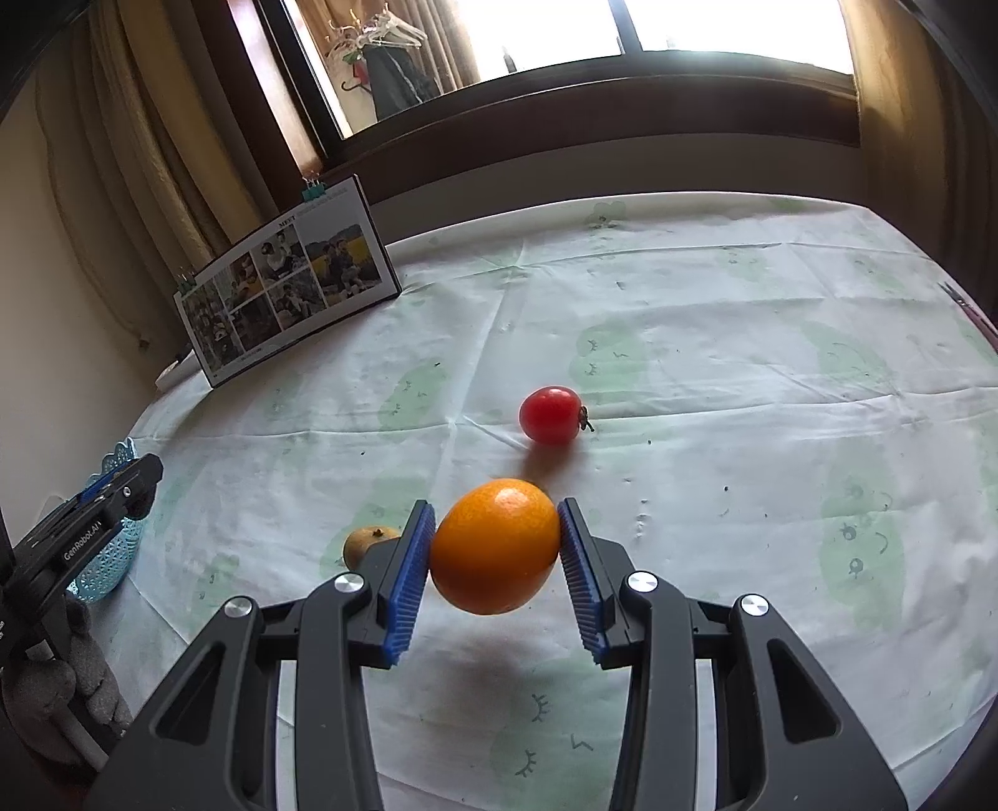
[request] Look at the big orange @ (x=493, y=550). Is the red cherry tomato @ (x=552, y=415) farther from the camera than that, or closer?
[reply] Farther
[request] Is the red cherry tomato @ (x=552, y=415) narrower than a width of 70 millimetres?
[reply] Yes
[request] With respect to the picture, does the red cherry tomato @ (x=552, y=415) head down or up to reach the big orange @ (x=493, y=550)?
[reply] Down
